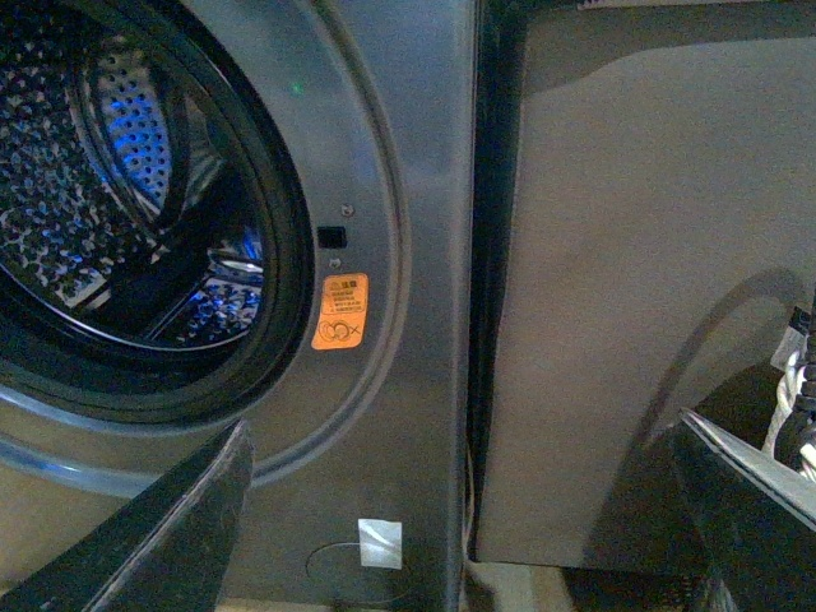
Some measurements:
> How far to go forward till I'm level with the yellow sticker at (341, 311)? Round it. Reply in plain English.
About 23 cm along the axis.
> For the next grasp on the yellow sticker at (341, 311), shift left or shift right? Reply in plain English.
Left, I think.
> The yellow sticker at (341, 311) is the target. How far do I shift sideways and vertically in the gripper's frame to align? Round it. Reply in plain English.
Shift 6 cm left and 11 cm down.
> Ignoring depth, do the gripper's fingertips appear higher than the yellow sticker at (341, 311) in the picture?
No.
